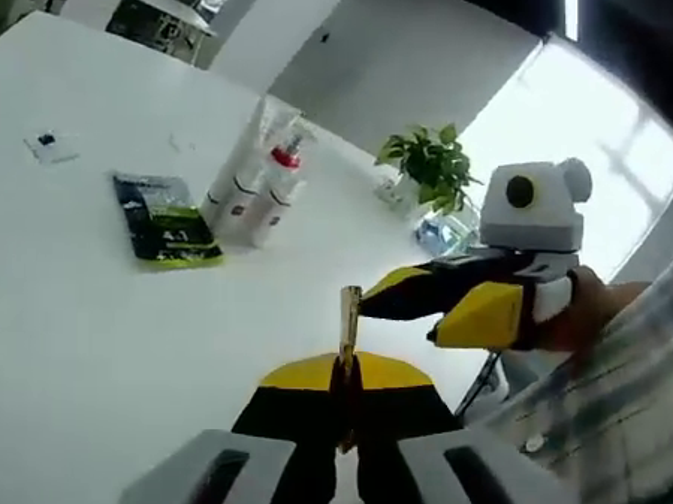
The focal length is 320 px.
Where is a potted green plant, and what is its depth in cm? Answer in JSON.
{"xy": [428, 156], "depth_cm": 108.5}
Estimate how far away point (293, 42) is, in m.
2.578
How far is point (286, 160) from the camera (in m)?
0.393
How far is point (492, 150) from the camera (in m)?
2.322
